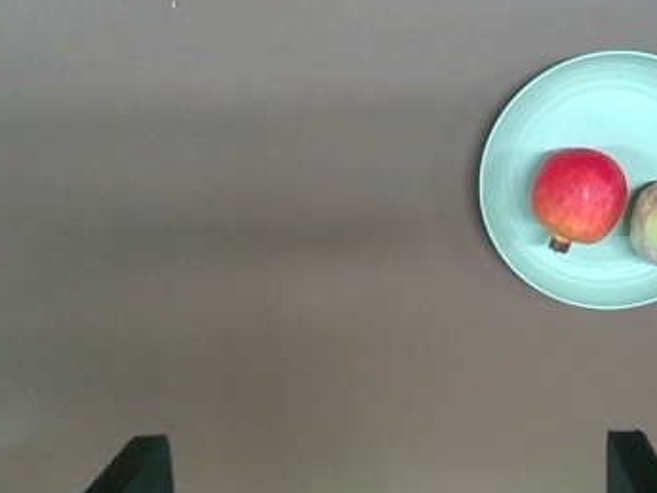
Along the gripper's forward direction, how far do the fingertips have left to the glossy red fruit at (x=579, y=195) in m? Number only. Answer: 0.410
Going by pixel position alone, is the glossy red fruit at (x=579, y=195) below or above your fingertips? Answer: Above
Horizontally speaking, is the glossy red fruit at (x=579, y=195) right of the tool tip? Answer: Yes
